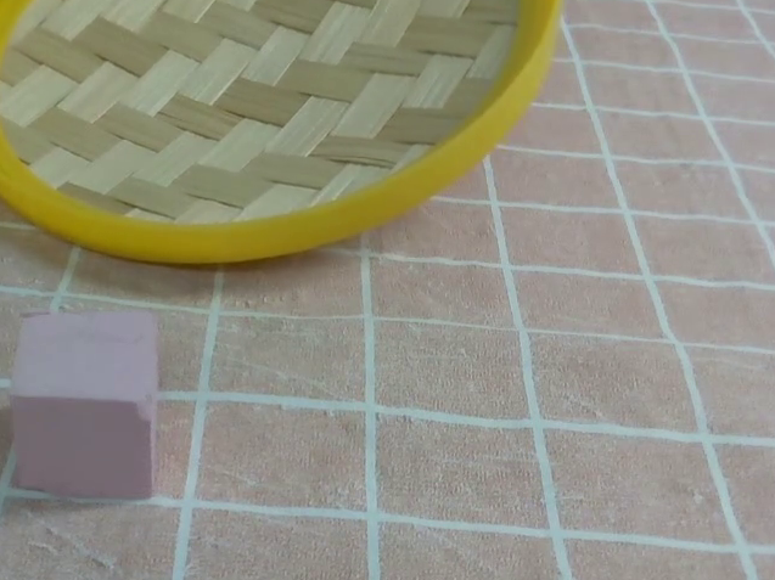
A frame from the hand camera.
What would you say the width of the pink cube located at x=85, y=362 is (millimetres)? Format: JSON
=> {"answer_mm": 35}
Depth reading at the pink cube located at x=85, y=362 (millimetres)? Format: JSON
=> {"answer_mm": 272}
